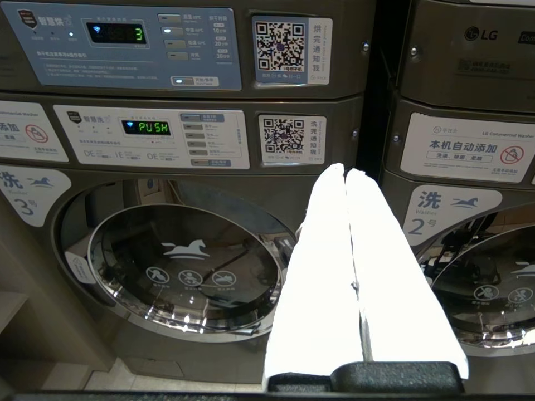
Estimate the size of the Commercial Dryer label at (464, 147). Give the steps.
Actual span: about 19.6 cm
Edge pixels: (405, 142), (534, 155)
Apparent span = sqrt((534 - 405)^2 + (155 - 142)^2) = 130 px
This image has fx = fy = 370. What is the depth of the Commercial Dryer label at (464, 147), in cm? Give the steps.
Distance = focal length * actual span / apparent span = 370 * 19.6 / 130 = 55.8 cm
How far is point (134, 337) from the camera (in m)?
1.001
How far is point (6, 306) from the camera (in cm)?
91.2
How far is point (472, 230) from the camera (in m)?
0.676
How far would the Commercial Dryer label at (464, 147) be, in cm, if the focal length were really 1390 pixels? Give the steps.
Distance = focal length * actual span / apparent span = 1390 * 19.6 / 130 = 209.6 cm
